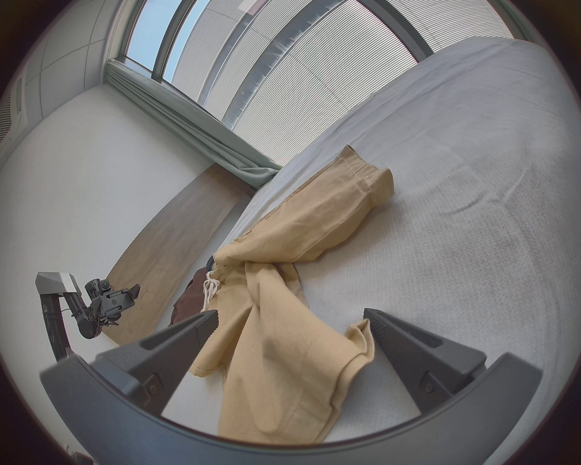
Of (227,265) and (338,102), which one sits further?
(338,102)

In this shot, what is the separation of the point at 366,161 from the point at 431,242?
18.3 cm

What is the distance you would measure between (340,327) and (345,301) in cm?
1.9

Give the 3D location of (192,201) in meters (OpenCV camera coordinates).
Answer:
(-0.707, -0.232, 1.023)

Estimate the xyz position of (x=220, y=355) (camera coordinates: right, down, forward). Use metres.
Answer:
(-0.090, 0.159, 0.163)

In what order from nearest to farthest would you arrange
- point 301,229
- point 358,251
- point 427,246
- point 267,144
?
point 427,246 < point 358,251 < point 301,229 < point 267,144

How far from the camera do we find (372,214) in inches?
5.50

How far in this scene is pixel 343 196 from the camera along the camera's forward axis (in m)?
0.136

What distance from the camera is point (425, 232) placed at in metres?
0.087

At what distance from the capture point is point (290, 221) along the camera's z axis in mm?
171

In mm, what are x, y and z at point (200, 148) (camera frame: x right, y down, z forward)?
(-732, -690, 1085)

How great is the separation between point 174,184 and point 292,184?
105.0cm

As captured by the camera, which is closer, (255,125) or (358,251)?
(358,251)

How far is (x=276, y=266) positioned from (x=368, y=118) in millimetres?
459

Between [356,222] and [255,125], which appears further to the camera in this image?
[255,125]

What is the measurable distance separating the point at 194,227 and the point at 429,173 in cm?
115.9

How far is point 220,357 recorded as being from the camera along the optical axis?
164 millimetres

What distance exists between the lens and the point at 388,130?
0.217 meters

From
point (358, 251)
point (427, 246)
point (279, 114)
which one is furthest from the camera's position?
point (279, 114)

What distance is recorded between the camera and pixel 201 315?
7.8cm

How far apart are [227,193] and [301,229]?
48.41 inches

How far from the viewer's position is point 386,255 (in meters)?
0.105

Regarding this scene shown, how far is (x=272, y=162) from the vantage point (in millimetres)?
1180
